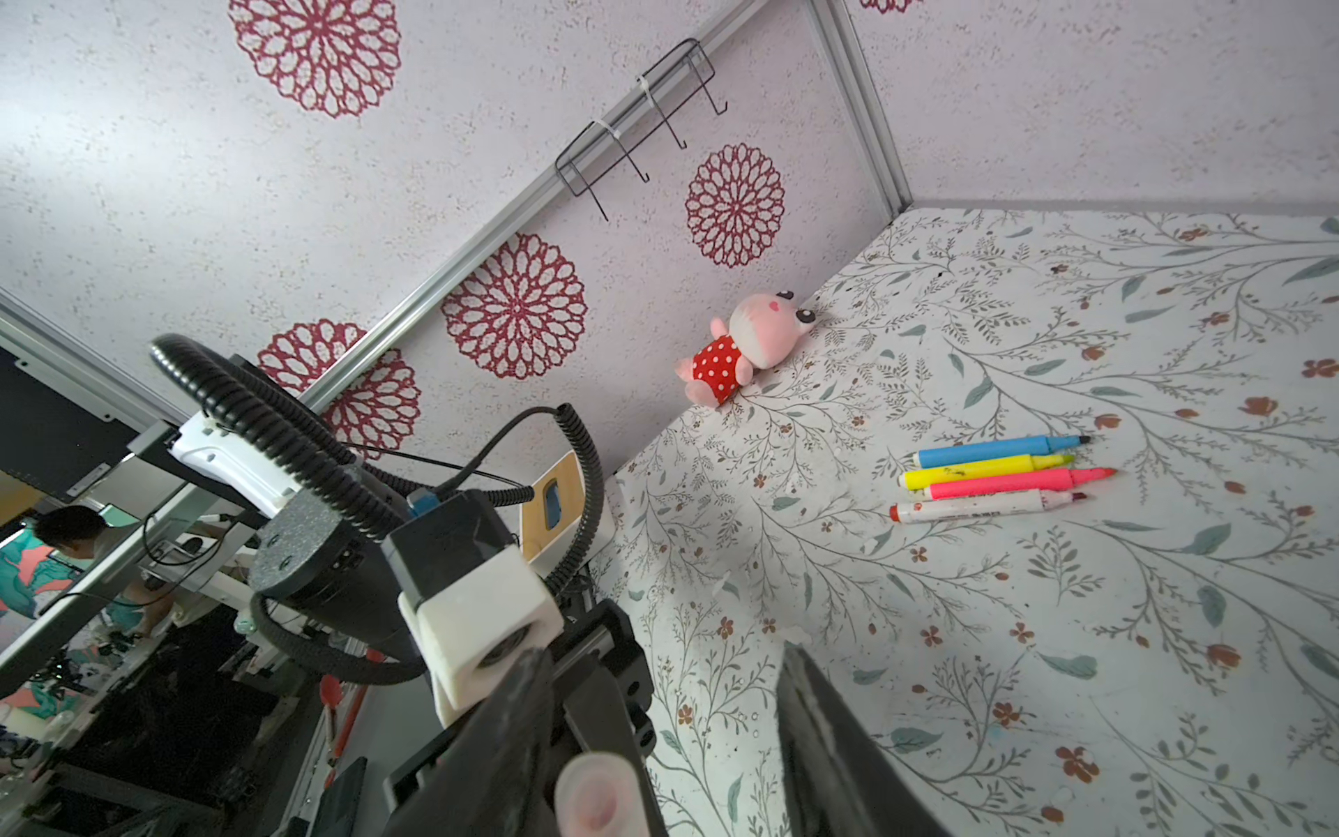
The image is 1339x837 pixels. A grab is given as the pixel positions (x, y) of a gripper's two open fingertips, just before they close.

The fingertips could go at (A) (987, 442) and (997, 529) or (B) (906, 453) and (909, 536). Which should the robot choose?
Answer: A

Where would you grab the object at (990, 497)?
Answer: [[999, 437], [1008, 533]]

